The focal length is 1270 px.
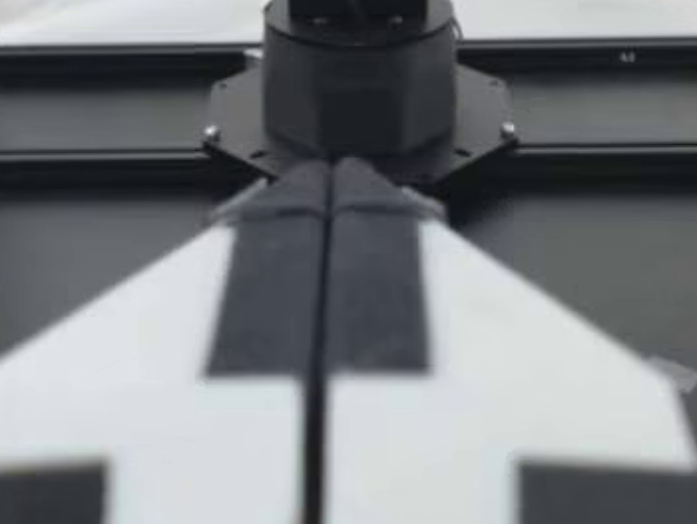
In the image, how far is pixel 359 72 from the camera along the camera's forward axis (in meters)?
0.679

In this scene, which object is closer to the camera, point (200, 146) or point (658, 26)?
point (200, 146)

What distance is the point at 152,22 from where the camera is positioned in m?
1.100

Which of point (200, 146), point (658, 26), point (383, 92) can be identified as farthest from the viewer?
point (658, 26)

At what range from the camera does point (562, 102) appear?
94.4cm

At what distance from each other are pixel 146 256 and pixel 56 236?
65mm

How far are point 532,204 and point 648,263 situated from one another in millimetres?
94

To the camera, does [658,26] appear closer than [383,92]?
No

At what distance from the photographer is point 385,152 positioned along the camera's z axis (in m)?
0.714

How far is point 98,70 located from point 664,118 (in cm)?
43.2

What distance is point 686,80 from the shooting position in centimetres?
97.9

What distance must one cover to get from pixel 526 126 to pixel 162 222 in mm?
281

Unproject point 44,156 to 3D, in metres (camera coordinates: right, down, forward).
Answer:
(-0.197, -0.069, 0.819)

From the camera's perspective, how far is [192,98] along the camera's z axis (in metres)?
0.956

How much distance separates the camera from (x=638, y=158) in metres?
0.822

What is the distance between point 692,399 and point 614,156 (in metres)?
0.235

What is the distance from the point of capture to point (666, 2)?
3.789 ft

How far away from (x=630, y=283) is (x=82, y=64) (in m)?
0.482

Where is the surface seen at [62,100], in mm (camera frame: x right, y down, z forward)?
(-217, -123, 954)

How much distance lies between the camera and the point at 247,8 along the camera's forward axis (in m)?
1.119

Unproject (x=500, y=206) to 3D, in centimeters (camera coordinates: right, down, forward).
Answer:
(9.6, -3.5, 80.3)

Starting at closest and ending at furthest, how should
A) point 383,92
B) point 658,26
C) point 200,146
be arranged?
point 383,92 → point 200,146 → point 658,26
